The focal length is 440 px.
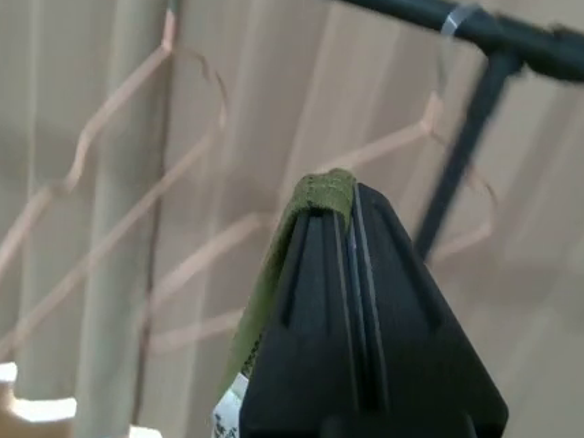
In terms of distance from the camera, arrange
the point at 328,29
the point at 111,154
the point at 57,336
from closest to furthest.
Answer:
the point at 328,29 → the point at 111,154 → the point at 57,336

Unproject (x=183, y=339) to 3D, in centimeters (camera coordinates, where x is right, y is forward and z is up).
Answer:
(-22.8, 95.1, -25.5)

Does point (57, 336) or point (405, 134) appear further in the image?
point (57, 336)

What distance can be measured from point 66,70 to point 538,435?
3.585 ft

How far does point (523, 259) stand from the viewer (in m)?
0.693

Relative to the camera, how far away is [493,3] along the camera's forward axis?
55.5cm

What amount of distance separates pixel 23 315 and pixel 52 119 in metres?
0.487

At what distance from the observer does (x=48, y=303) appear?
39.50 inches

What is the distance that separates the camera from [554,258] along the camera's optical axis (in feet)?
2.228

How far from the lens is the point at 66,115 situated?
31.32 inches

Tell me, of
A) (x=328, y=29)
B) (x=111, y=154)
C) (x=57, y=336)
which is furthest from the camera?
(x=57, y=336)

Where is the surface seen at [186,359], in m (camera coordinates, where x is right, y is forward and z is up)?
(-0.225, 0.963, -0.303)

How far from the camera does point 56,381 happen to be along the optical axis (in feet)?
3.647

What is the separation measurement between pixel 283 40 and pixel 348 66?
0.345 feet

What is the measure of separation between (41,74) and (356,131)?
54.3cm

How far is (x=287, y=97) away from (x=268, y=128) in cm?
6.1

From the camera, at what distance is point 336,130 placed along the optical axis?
69.0 cm

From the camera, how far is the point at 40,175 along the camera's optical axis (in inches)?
33.64

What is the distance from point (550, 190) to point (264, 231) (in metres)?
0.470

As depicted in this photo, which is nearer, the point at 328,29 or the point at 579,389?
the point at 328,29

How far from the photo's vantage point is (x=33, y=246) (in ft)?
3.051

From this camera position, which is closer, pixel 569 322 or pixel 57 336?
pixel 569 322

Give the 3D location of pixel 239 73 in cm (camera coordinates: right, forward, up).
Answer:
(-8.0, 69.0, 22.8)
